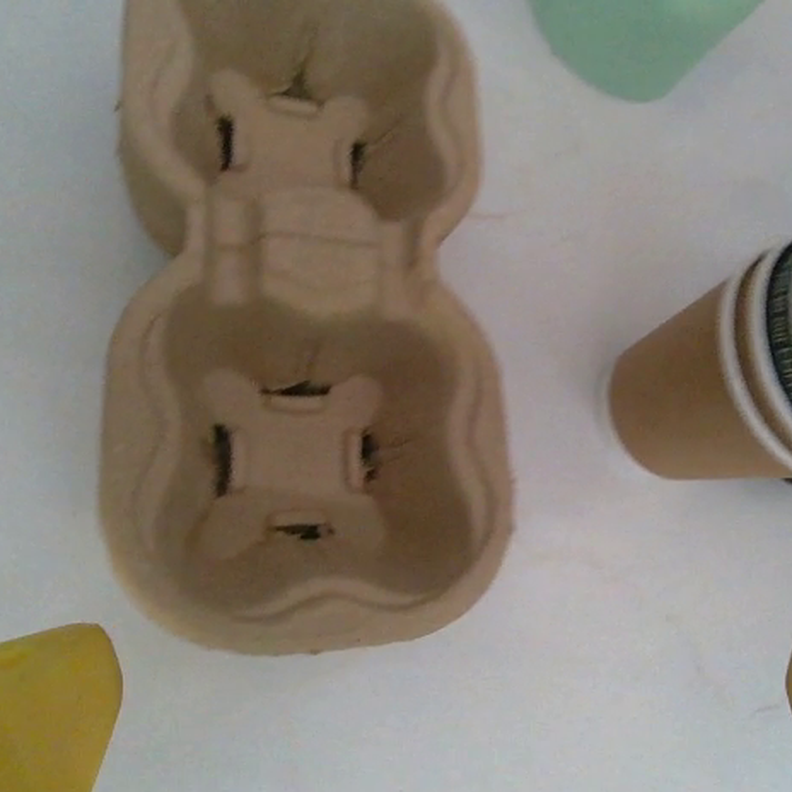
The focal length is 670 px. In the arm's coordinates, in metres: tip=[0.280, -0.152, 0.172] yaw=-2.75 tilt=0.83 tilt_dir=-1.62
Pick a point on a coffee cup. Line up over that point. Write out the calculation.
Coffee cup: pixel (714, 401)
Going straight down, the gripper lands at: (320, 635)
Gap right in the image: about 0.139 m
Gap up in the image: about 0.074 m
Image right, in the arm's axes = (cos(yaw), sin(yaw)) = (cos(-2.75), sin(-2.75)) = (-0.924, -0.382)
Image up, in the arm's axes = (-sin(yaw), cos(yaw)) = (0.382, -0.924)
Move = gap right * image right + gap up * image up = 0.139 * (-0.924, -0.382) + 0.074 * (0.382, -0.924) = (-0.100, -0.121) m
Target = tip + move = (0.280, -0.152) + (-0.100, -0.121) = (0.180, -0.273) m
Distance to move = sqrt((-0.100)^2 + (-0.121)^2) = 0.157 m
Lined up before moving (within 0.02 m)? 0.157 >= 0.02, so no
